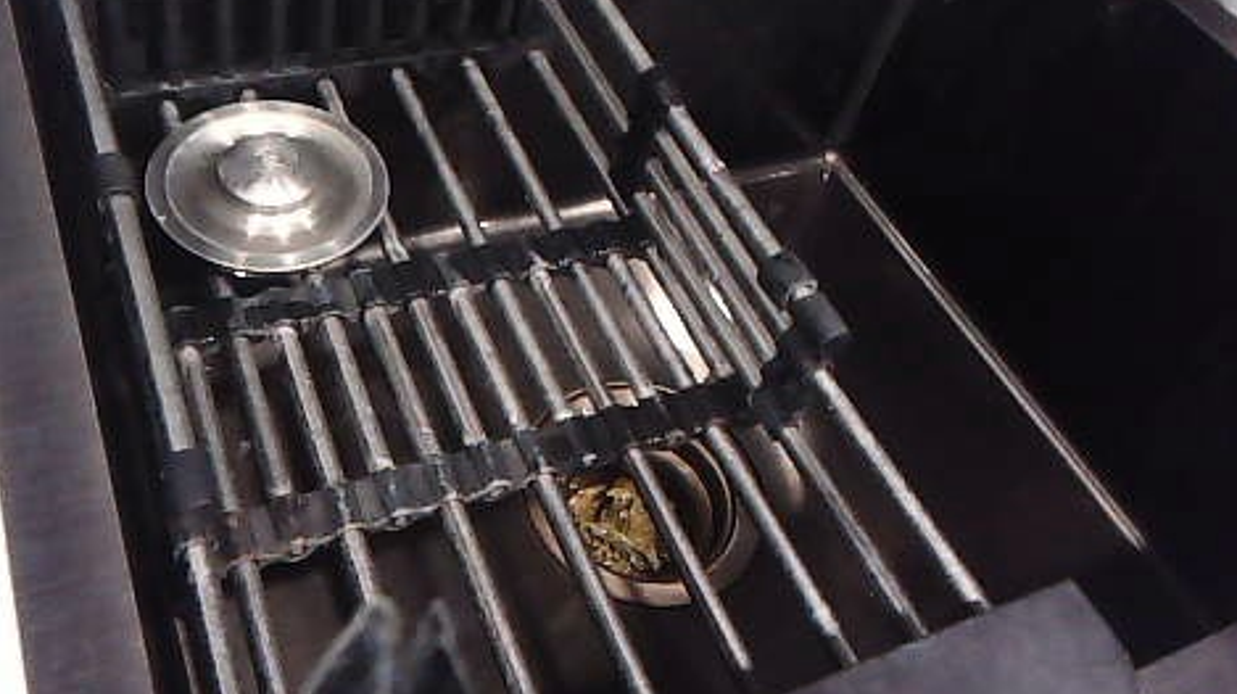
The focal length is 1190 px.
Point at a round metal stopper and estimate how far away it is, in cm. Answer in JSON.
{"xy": [265, 186], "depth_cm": 42.9}
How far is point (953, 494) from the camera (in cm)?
56.1
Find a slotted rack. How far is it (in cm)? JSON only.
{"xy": [634, 317], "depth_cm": 43.8}
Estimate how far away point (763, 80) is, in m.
0.647
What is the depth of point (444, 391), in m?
0.401
